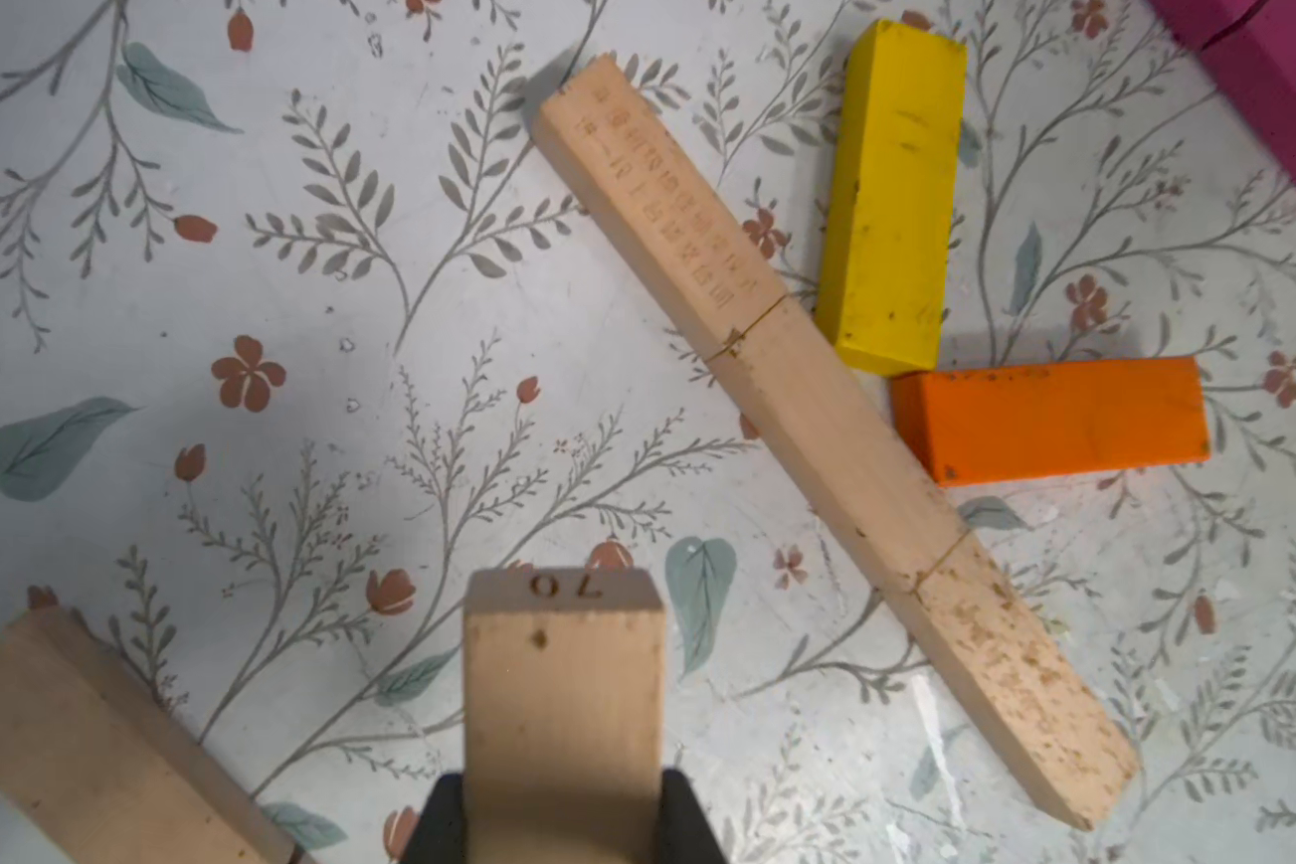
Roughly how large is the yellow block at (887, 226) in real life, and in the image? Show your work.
Actual span ≈ 9.1 cm
Opposite edges: (872, 372), (909, 26)
Apparent span = √((909 − 872)² + (372 − 26)²) = 348 px
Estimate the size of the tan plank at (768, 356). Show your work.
Actual span ≈ 22.2 cm
Opposite edges: (564, 86), (1110, 809)
Apparent span = √((1110 − 564)² + (809 − 86)²) = 906 px
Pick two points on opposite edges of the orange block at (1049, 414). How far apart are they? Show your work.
Actual span ≈ 2.8 cm
Opposite edges: (1045, 365), (1054, 474)
Apparent span = √((1054 − 1045)² + (474 − 365)²) = 109 px
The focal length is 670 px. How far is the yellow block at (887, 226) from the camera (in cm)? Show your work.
Distance = focal length × actual span / apparent span = 670 × 9.1 / 348 = 17.5 cm
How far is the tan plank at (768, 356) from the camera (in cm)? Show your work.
Distance = focal length × actual span / apparent span = 670 × 22.2 / 906 = 16.4 cm
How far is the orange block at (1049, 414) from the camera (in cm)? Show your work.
Distance = focal length × actual span / apparent span = 670 × 2.8 / 109 = 17.2 cm
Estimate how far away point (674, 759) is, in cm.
16.9
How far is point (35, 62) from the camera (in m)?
0.161
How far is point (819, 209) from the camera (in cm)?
19.1
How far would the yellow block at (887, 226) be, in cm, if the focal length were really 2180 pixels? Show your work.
Distance = focal length × actual span / apparent span = 2180 × 9.1 / 348 = 57.0 cm
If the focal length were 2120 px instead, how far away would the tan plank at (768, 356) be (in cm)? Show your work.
Distance = focal length × actual span / apparent span = 2120 × 22.2 / 906 = 51.9 cm
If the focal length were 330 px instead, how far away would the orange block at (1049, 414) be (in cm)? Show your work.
Distance = focal length × actual span / apparent span = 330 × 2.8 / 109 = 8.5 cm
